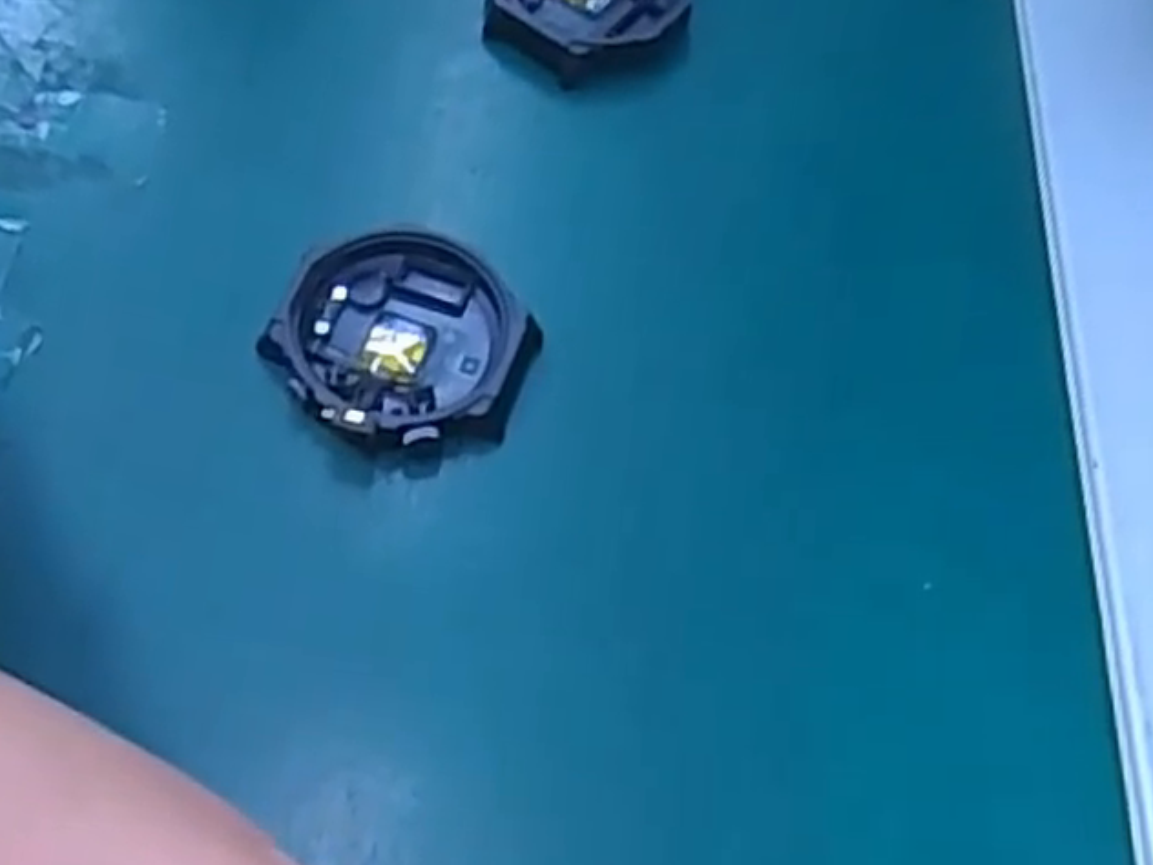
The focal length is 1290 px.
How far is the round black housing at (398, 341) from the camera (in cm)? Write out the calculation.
Edge pixels: (257, 340), (543, 340)
Physical span: about 6.1 cm
Apparent span = 543 - 257 = 286 px
Distance from the camera = focal length * physical span / apparent span = 1290 * 6.1 / 286 = 27.5 cm
